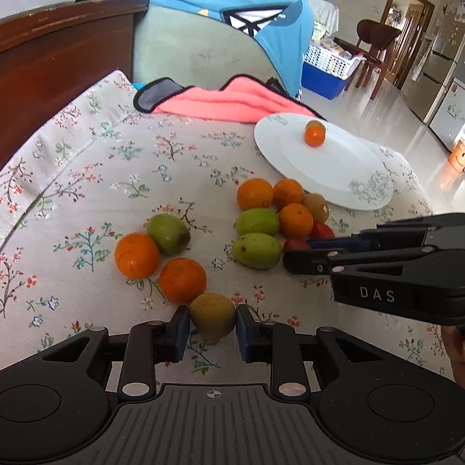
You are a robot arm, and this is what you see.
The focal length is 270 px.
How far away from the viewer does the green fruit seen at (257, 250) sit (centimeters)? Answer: approx. 19.5cm
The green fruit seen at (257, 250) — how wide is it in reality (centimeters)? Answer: approx. 3.7cm
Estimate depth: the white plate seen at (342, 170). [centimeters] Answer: approx. 31.9cm
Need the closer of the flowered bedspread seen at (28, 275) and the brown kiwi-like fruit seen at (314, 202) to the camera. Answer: the flowered bedspread
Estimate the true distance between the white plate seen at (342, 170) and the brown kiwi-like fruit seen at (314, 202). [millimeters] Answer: approx. 130mm
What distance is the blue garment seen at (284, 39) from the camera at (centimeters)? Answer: approx. 33.3cm
